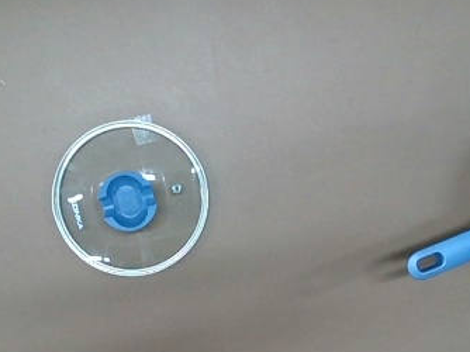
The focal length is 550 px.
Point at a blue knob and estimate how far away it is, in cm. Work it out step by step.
Pixel: (128, 200)
Edge pixels: (119, 172), (136, 230)
Apparent size = sqrt((136 - 119)**2 + (230 - 172)**2) = 60 px
Physical size ~ 6.1 cm
Depth = focal length * physical size / apparent size = 550 * 6.1 / 60 = 55.9 cm
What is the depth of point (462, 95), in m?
0.61
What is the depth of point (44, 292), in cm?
61.3
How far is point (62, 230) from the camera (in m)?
0.60
